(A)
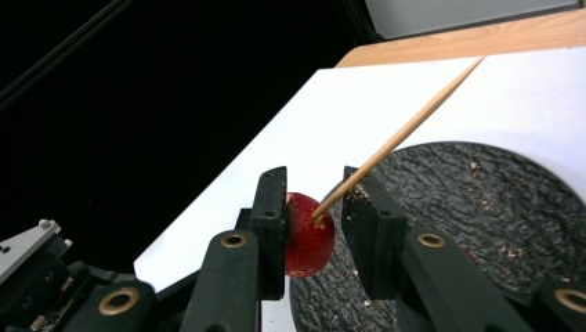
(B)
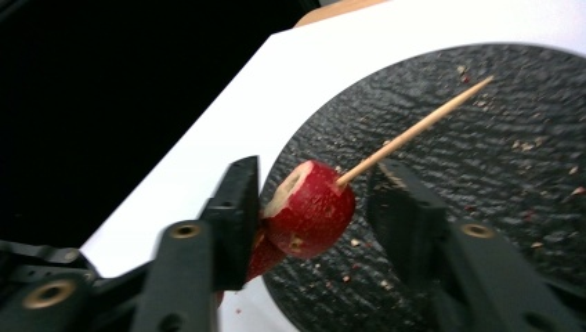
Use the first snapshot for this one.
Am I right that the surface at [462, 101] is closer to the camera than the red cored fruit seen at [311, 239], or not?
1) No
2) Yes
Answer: 1)
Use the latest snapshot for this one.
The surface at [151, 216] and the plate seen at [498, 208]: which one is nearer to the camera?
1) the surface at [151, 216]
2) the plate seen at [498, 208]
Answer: 2)
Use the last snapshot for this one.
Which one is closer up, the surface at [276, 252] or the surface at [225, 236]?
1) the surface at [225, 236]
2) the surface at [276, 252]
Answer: 1)
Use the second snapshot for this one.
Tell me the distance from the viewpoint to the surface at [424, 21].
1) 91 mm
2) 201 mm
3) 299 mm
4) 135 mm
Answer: 3)
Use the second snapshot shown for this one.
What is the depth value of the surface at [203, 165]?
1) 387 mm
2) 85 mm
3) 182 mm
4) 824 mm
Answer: 1)
